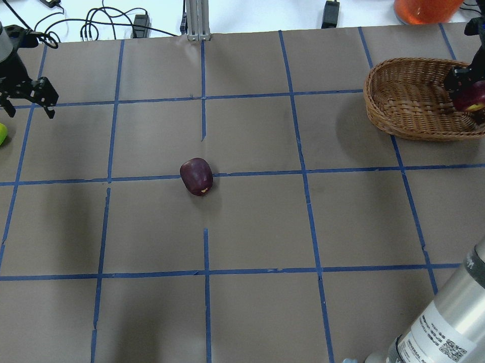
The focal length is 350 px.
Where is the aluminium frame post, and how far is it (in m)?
(197, 11), 0.972 m
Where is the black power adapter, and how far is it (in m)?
(330, 17), 1.152 m
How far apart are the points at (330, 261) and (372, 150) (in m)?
0.313
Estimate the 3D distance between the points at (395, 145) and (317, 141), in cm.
19.2
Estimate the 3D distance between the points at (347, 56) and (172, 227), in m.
0.703
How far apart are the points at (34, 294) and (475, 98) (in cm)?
110.2
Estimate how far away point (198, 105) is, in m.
0.977
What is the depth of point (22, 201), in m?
0.879
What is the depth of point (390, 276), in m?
0.765
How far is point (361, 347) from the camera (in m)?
0.711
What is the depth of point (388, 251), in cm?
78.3
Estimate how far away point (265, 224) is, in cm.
82.8
